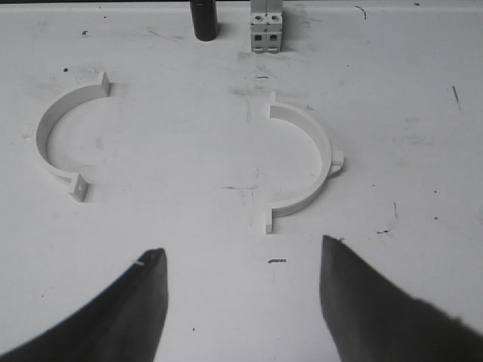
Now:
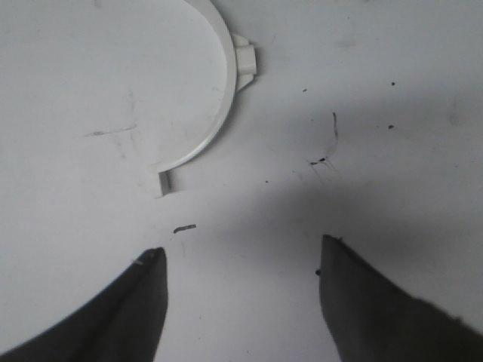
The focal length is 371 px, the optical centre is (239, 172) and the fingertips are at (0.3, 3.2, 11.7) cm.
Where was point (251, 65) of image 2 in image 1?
[341, 160]
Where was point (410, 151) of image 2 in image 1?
[452, 237]
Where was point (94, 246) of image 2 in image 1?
[207, 262]
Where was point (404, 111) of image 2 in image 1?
[445, 209]
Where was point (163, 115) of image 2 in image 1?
[275, 183]
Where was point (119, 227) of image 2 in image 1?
[229, 251]
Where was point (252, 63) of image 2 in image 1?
[341, 159]
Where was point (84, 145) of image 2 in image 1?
[219, 193]
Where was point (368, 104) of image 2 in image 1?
[418, 201]
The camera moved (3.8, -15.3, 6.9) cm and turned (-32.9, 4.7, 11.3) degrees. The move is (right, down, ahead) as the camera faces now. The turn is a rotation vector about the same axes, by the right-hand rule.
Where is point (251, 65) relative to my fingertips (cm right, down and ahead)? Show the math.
Match in image 1: (341, 160)
Lens distortion: small
Corrected for the turn = (341, 160) rotated by (32.9, -4.7, -11.3) degrees = (298, -104)
Shift in y = -104 − 65 = -169 px
Pixels from centre = -104 − 172 = -276 px
Depth = (focal length × move down − pixels from centre × move ahead) / shift = (371 × (-15.3) − (-276) × 6.9) / (-169) = (-5676.3 − (-1904.4)) / (-169) = -3771.9 / (-169) = 22.3 cm
Right of the camera = (x − centre x) × depth / focal length = (251 − 239) × 22.3 / 371 = 0.7 cm
Down from the camera = (y − centre y) × depth / focal length = (65 − 172) × 22.3 / 371 = -6.4 cm
From the fingertips = (right, down, depth) − fingertips = (0.7, -6.4, 22.3) − (0.3, 3.2, 11.7) = (0.4, -9.6, 10.6) cm
Between the fingers? no
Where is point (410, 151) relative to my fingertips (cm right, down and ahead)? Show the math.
Match in image 1: (452, 237)
Lens distortion: small
Corrected for the turn = (452, 237) rotated by (32.9, -4.7, -11.3) degrees = (419, -27)
Shift in y = -27 − 151 = -178 px
Pixels from centre = -27 − 172 = -199 px
Depth = (focal length × move down − pixels from centre × move ahead) / shift = (371 × (-15.3) − (-199) × 6.9) / (-178) = (-5676.3 − (-1373.1)) / (-178) = -4303.2 / (-178) = 24.2 cm
Right of the camera = (x − centre x) × depth / focal length = (410 − 239) × 24.2 / 371 = 11.2 cm
Down from the camera = (y − centre y) × depth / focal length = (151 − 172) × 24.2 / 371 = -1.4 cm
From the fingertips = (right, down, depth) − fingertips = (11.2, -1.4, 24.2) − (0.3, 3.2, 11.7) = (10.9, -4.6, 12.5) cm
Between the fingers? no
